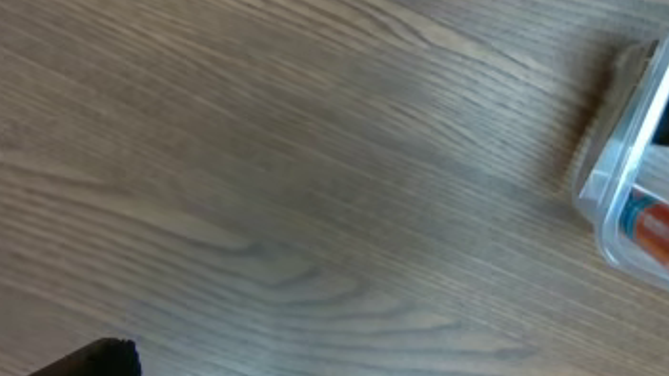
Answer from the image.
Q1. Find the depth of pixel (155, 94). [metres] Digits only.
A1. 0.378

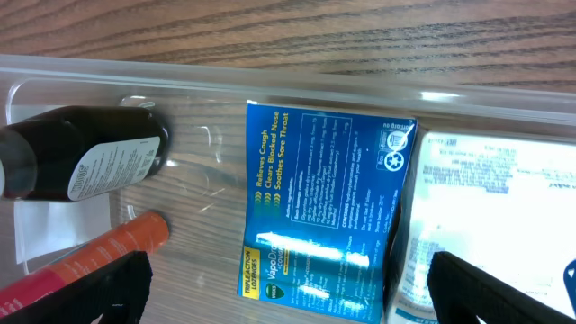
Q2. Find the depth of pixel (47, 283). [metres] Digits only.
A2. 0.136

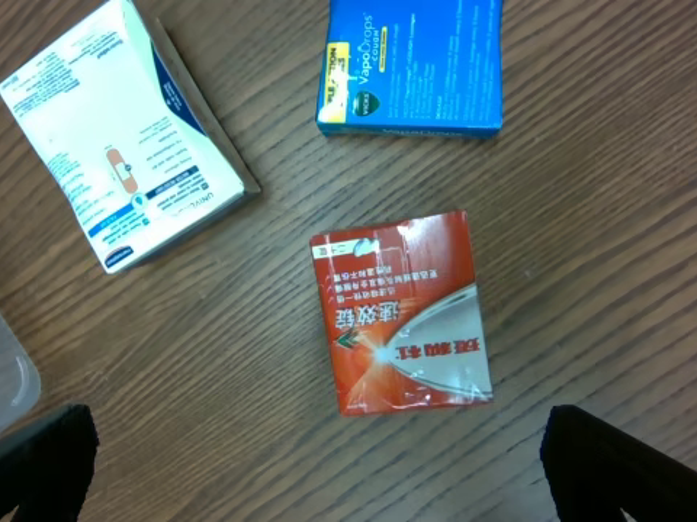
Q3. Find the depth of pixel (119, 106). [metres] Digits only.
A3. 0.212

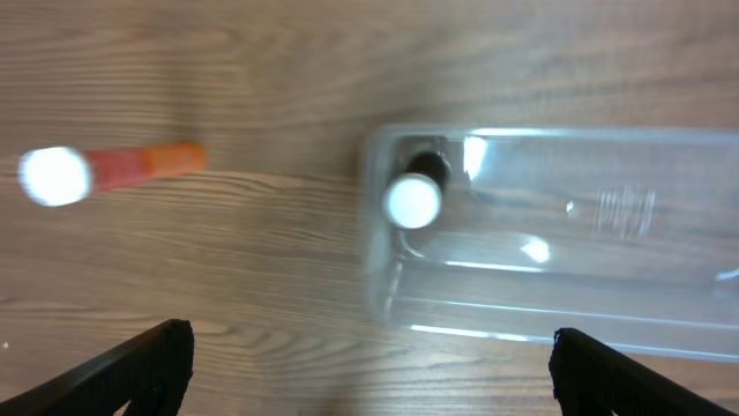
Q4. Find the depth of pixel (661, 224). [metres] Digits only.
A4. 0.305

